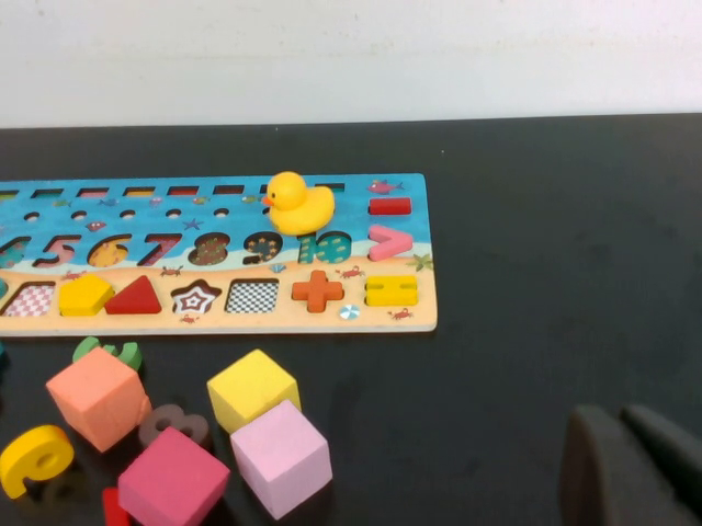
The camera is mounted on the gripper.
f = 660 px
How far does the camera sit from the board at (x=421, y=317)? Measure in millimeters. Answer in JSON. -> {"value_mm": 389}
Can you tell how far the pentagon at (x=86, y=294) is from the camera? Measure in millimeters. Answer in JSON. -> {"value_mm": 403}
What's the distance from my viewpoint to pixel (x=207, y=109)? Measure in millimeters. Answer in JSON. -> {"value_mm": 589}
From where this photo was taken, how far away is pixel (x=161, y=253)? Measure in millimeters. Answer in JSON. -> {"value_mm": 441}
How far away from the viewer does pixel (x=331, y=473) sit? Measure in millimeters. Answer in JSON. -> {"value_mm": 314}
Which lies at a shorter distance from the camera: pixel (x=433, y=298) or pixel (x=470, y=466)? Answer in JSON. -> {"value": "pixel (x=470, y=466)"}
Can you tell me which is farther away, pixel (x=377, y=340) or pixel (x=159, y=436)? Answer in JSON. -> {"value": "pixel (x=377, y=340)"}
